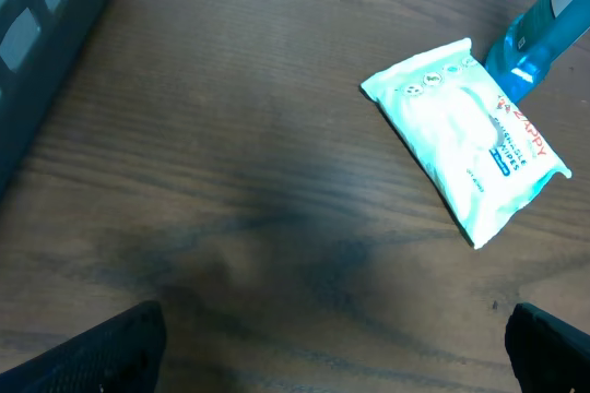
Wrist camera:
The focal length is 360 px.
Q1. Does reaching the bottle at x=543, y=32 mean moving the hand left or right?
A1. Pretty sure it's right.

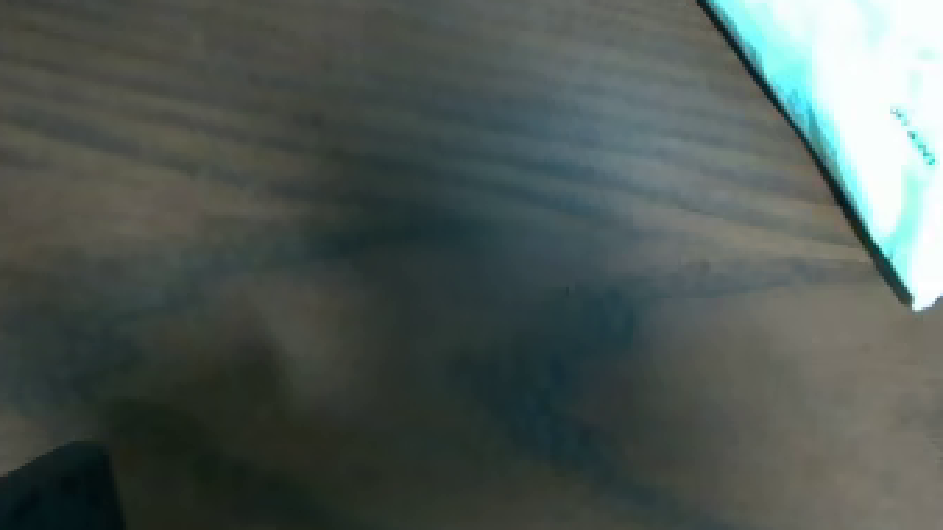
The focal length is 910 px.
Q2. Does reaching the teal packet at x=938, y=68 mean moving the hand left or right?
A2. Pretty sure it's right.

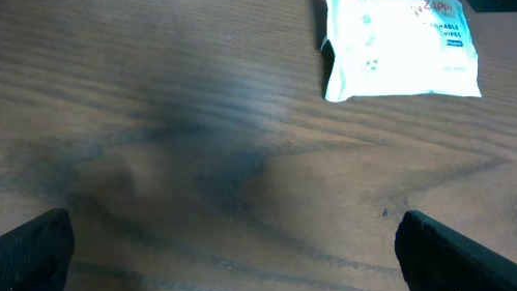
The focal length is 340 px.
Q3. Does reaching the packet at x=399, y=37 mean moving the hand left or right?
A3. Pretty sure it's right.

